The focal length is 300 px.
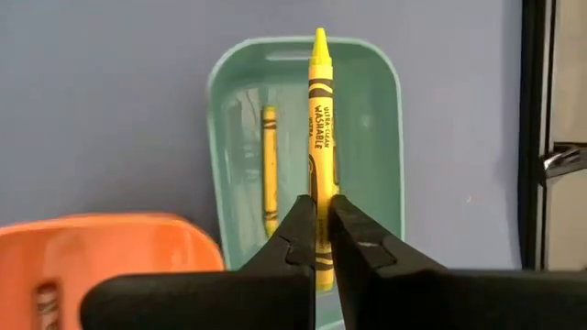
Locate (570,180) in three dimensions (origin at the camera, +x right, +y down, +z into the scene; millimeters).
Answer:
(279, 14, 297)

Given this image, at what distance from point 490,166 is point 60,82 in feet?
1.10

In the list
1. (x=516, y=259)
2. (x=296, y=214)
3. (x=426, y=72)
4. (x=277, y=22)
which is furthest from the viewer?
(x=516, y=259)

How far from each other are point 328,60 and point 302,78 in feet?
0.34

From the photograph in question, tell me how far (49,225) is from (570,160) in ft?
1.28

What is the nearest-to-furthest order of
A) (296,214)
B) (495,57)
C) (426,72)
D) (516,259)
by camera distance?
(296,214) < (426,72) < (495,57) < (516,259)

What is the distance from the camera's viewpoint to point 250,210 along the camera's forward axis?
0.20 m

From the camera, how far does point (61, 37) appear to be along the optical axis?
0.16 m

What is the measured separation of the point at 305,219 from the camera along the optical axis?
84 millimetres

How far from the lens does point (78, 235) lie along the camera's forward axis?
16.7cm

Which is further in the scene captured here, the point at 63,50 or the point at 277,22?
the point at 277,22

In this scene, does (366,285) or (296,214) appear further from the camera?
(296,214)

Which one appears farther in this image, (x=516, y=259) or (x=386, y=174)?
(x=516, y=259)

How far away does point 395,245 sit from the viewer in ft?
0.23

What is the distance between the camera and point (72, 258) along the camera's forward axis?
16.8 cm

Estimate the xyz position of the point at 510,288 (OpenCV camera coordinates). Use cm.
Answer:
(2.6, 1.5, 3.5)

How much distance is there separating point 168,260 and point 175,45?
0.431ft

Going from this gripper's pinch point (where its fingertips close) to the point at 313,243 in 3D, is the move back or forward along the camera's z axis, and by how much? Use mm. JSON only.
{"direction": "back", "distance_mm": 38}

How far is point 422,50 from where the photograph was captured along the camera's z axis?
237 millimetres

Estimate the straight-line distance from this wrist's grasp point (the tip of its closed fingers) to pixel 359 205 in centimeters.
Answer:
10.5

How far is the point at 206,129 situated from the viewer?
18.8 centimetres

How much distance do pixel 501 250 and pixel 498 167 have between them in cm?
8.4

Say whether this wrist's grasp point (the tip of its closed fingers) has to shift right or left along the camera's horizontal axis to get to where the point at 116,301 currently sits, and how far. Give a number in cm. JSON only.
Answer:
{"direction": "left", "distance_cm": 3.2}

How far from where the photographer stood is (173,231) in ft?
0.60

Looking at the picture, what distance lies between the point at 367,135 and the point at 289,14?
9.6 cm

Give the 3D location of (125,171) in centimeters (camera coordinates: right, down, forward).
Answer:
(-9.8, 0.3, 17.4)

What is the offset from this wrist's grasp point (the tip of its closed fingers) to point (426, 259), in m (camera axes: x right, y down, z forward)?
(0.019, 0.002, -0.045)
